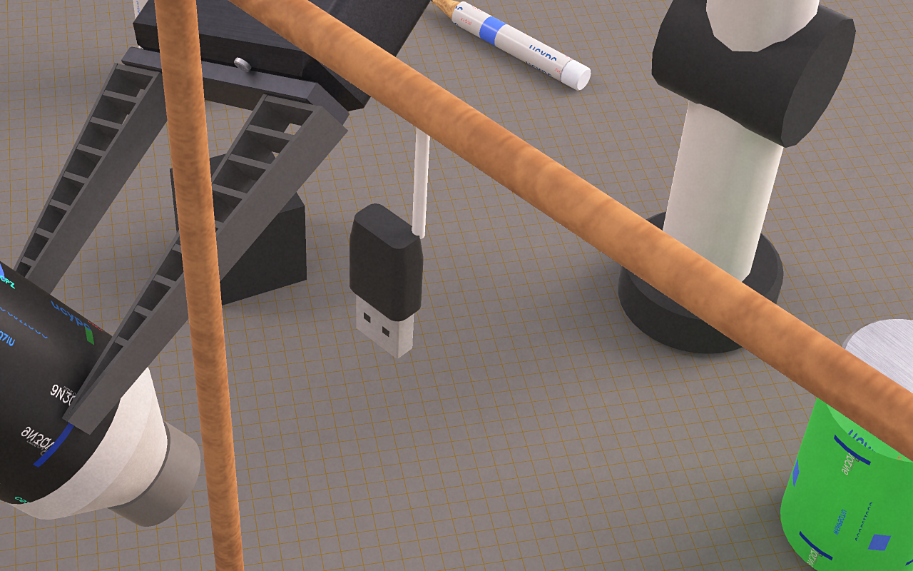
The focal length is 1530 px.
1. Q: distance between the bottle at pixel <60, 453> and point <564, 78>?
671 millimetres
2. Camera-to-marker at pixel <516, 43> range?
1037 millimetres
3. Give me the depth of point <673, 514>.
785 millimetres
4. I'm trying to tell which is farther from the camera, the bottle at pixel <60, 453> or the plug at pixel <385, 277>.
The bottle
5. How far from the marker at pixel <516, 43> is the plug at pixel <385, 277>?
769 millimetres
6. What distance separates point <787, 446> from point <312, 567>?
264 millimetres
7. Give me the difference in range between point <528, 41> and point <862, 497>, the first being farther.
327 millimetres
